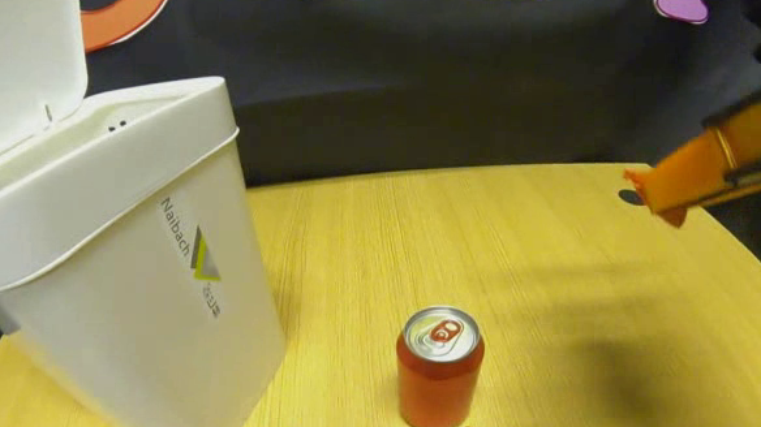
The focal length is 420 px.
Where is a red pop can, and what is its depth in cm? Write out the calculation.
Position in the image: (439, 367)
Endpoints: (399, 369), (480, 369)
Size in pixels = 480 − 399 = 81 px
Actual size ≈ 5.3 cm
Depth = focal length × actual size / size in pixels = 420 × 5.3 / 81 = 27.5 cm
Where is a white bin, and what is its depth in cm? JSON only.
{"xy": [125, 275], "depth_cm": 18.7}
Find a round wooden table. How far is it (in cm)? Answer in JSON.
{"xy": [594, 314], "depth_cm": 40.9}
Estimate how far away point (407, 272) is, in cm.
48.0
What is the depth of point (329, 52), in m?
0.468
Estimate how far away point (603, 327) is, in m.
0.395
